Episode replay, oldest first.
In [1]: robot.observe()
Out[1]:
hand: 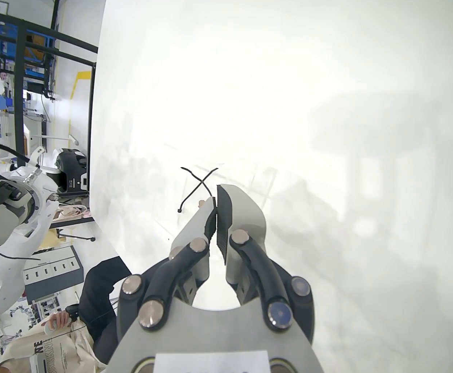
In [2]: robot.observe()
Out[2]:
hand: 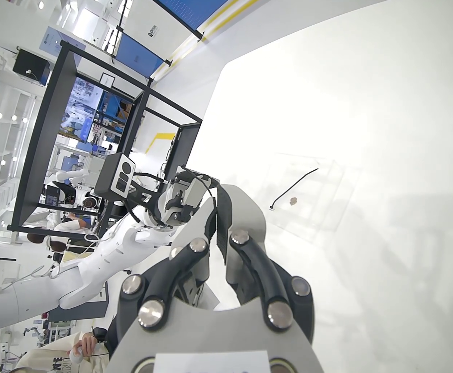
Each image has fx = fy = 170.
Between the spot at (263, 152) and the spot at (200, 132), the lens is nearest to the spot at (263, 152).
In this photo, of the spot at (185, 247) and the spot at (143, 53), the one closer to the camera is the spot at (185, 247).
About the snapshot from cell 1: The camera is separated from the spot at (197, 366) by 46 millimeters.
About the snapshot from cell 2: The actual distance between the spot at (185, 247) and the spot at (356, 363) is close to 252 millimeters.
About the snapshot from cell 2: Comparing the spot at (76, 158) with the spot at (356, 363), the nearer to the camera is the spot at (356, 363).
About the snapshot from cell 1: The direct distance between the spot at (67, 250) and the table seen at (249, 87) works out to 3606 millimeters.
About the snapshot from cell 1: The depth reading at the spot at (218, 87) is 195 millimeters.
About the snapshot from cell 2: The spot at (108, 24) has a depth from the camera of 3318 millimeters.
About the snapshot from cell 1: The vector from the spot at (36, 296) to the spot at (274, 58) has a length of 3569 millimeters.
